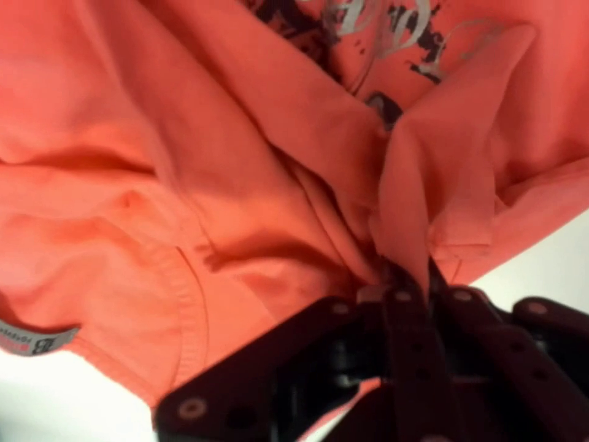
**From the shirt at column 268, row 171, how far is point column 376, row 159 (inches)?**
1.6 inches.

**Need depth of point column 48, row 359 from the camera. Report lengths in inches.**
9.2 inches.

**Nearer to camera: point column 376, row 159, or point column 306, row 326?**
Point column 306, row 326.

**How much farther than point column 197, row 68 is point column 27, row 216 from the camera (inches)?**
1.3 inches.

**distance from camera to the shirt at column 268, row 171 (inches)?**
6.6 inches.

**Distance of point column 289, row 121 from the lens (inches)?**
6.2 inches.

